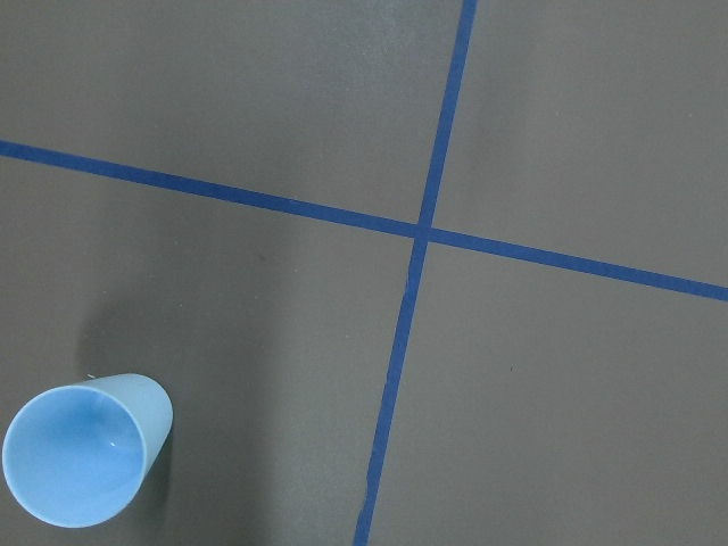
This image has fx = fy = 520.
Query: What distance is the surface at (454, 498) from the camera at? No need to be exact. Answer in a sentence.
Result: From the viewpoint of this photo, the surface at (454, 498) is 38 centimetres away.
Query: need distance the surface at (623, 257) to the surface at (462, 84)
No need to be exact. Answer in a sentence.
Result: Between the surface at (623, 257) and the surface at (462, 84), the distance is 17 centimetres.
Query: camera to the surface at (176, 270) distance pls
No need to be exact. Answer in a sentence.
Result: The depth at the surface at (176, 270) is 36 centimetres.
Query: What's the distance to the surface at (462, 84) from the camera position? No need to be exact. Answer in a sentence.
Result: The camera is separated from the surface at (462, 84) by 37 centimetres.
Query: The surface at (167, 249) — depth? No need to be exact. Answer in a sentence.
Result: From the lens, the surface at (167, 249) is about 36 centimetres away.
Query: What's the distance from my viewpoint to the surface at (330, 147)? No need to be exact. Answer in a sentence.
Result: The z-distance from the camera to the surface at (330, 147) is 37 centimetres.
Query: Tell me the distance between the camera and the surface at (456, 265). No need to be exact. Answer in a sentence.
Result: The depth of the surface at (456, 265) is 37 centimetres.
